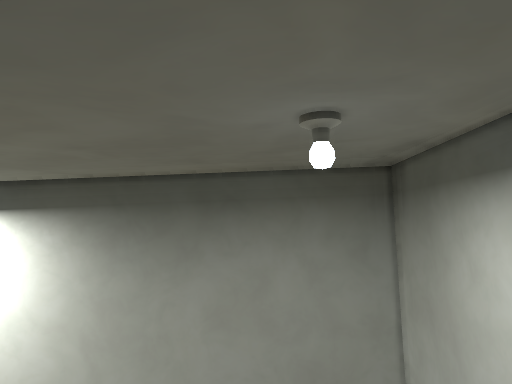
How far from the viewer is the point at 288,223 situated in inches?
82.07

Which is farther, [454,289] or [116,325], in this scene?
[116,325]

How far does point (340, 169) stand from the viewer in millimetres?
2109

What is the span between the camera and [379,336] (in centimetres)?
204.1

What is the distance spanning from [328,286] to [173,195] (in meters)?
0.903

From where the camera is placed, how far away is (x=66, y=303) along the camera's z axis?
204.5cm

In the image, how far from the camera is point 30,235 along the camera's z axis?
81.54 inches

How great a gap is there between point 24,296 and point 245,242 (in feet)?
3.697

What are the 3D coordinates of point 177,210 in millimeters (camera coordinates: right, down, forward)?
(-397, 94, 2086)

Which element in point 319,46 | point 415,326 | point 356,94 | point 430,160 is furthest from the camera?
point 415,326

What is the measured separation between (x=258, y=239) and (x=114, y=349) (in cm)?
88.8

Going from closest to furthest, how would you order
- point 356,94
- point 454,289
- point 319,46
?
point 319,46, point 356,94, point 454,289

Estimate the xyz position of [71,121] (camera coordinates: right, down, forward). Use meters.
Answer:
(-0.463, -0.177, 1.035)

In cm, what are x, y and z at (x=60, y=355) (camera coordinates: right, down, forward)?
(-95.9, 80.2, 202.4)

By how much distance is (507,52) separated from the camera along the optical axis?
2.331ft

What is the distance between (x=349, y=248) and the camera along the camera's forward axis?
207.6 cm

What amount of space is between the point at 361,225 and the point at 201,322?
93.4cm

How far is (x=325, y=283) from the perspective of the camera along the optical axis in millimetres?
2061

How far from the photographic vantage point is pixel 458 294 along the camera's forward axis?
145.9cm

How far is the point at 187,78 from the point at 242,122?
355mm

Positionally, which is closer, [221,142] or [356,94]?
[356,94]

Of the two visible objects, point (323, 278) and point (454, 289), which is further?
point (323, 278)

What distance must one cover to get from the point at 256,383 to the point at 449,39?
6.005 ft
